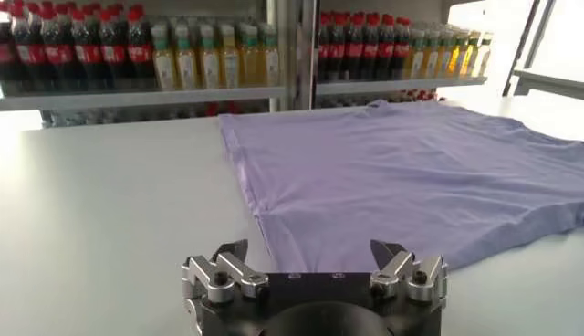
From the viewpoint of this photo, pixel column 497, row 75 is 148 centimetres away.
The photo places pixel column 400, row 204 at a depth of 33 centimetres.
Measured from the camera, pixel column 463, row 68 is 135 centimetres away.
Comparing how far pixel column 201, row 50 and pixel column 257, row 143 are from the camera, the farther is pixel column 201, row 50.
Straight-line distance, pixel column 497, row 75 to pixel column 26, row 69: 191 centimetres.
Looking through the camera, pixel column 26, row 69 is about 88 centimetres away.
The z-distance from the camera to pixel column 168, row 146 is 45 centimetres.
